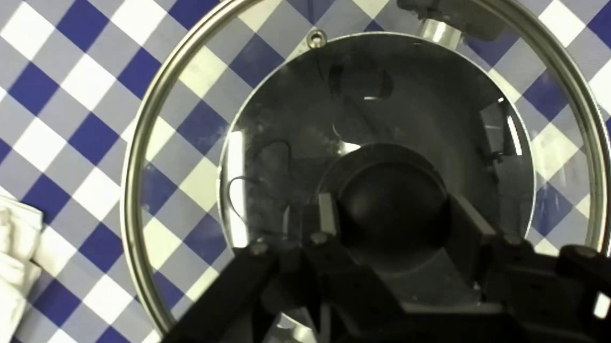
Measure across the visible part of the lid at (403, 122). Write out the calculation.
Actual size ≈ 23.7 cm
Edge pixels: (125, 172), (589, 90)
Apparent size = √((589 − 125)² + (172 − 90)²) = 471 px
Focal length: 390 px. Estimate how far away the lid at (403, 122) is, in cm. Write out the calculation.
Distance = focal length × actual size / apparent size = 390 × 23.7 / 471 = 19.6 cm
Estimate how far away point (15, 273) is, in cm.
42.4
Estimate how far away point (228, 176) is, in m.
0.205
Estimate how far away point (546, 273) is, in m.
0.103
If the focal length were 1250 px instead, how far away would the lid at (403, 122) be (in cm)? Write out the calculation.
Distance = focal length × actual size / apparent size = 1250 × 23.7 / 471 = 62.9 cm
